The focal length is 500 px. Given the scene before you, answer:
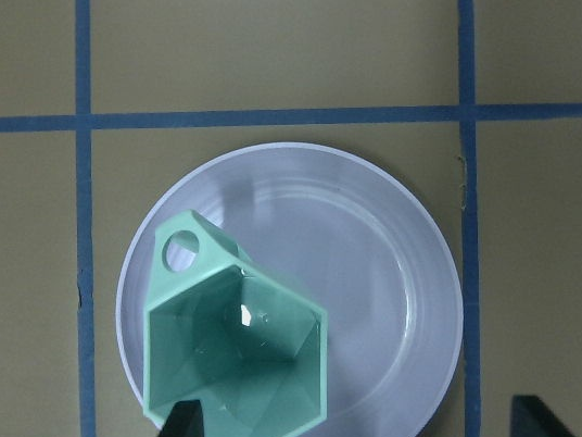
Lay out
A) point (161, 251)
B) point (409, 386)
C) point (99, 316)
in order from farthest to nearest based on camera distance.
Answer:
point (99, 316)
point (409, 386)
point (161, 251)

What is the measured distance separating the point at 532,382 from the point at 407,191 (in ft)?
0.468

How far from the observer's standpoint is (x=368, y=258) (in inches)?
11.97

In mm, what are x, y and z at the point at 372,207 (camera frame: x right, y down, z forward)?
(49, -7, 298)

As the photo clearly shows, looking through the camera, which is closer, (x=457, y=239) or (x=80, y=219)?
(x=457, y=239)

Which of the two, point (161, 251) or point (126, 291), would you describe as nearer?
point (161, 251)

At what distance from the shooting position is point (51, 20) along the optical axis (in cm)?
32.8

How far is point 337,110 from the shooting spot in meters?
0.313

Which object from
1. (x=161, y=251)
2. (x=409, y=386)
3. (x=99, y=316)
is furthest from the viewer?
(x=99, y=316)

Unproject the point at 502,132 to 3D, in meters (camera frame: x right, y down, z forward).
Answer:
(0.129, -0.053, 0.304)

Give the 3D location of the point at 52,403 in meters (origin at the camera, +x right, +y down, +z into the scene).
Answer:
(-0.152, 0.119, 0.327)

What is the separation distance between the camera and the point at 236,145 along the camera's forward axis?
0.318 meters

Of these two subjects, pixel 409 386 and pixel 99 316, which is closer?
pixel 409 386

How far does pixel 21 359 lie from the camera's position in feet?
1.078

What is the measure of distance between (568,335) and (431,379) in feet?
0.302

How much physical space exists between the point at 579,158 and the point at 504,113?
0.053 metres

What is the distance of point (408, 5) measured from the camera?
0.310m

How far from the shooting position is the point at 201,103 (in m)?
0.320

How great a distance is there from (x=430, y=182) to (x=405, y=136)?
1.26 inches

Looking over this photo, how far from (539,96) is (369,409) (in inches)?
8.53

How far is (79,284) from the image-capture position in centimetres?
32.6

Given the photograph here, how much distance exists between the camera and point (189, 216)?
0.760ft

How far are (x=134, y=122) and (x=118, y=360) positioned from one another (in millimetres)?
151
